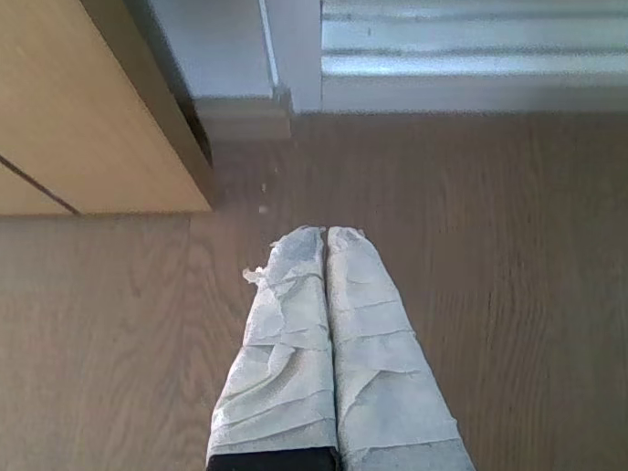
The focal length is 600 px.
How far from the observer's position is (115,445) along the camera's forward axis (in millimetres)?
620

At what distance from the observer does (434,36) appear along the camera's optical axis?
2.150ft

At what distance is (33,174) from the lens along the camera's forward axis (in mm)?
541

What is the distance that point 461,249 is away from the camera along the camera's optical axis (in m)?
0.67

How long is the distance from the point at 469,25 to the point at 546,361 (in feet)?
1.19

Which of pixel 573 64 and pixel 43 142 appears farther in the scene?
pixel 573 64

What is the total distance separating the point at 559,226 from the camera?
2.201 ft

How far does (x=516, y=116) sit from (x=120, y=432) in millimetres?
567

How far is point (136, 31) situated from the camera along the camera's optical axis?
1.303 ft

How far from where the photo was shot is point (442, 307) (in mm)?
650

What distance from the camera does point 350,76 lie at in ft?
2.15

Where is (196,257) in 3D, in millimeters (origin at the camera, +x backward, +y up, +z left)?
(-670, -26, 134)

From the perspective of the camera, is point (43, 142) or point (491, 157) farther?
point (491, 157)

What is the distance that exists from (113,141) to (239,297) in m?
0.25

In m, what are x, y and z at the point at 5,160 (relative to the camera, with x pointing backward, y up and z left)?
(-0.510, 0.067, 0.273)

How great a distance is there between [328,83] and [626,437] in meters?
0.48

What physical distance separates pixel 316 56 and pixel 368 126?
133 mm

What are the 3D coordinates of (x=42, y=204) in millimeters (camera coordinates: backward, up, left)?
(-625, 33, 294)

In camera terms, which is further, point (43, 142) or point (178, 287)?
point (178, 287)

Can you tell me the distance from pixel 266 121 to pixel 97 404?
1.207 ft

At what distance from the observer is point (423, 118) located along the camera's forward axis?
27.79 inches
